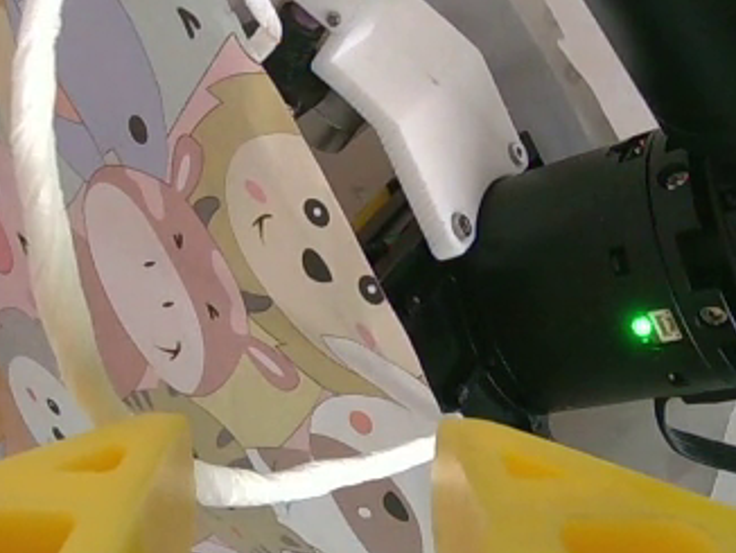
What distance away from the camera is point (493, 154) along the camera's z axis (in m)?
0.21

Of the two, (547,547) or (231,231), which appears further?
(231,231)

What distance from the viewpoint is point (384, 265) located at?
188mm

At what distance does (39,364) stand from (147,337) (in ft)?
0.19

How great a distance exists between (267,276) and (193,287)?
0.02 meters

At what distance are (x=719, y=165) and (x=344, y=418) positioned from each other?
87 millimetres

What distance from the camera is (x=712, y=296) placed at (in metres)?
0.17

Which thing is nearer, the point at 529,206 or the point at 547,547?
the point at 547,547

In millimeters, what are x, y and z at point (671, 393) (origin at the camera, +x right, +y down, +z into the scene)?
(63, 24, 191)

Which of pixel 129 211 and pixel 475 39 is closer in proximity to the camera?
pixel 129 211

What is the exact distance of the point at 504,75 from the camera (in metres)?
0.26

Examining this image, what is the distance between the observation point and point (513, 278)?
192 mm

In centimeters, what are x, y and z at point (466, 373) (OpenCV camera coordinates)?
(2.1, 2.1, 19.8)

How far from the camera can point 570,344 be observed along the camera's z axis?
0.19m

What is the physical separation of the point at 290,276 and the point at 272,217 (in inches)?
0.49

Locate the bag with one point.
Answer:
[41, 281]

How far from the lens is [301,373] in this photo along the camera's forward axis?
18.4 cm

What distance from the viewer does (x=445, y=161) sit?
197 mm
